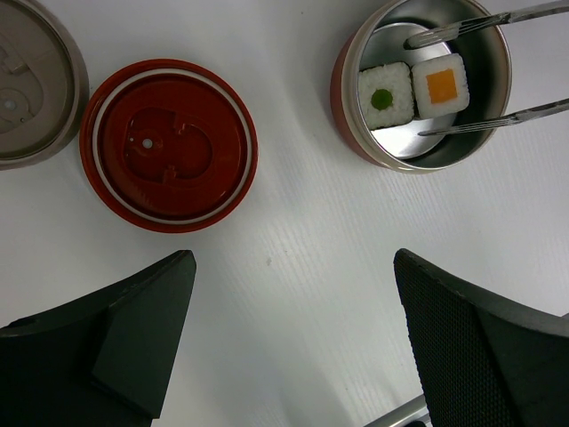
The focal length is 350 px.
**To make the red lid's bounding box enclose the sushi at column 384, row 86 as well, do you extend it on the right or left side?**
right

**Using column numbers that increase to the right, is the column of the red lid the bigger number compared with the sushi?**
no

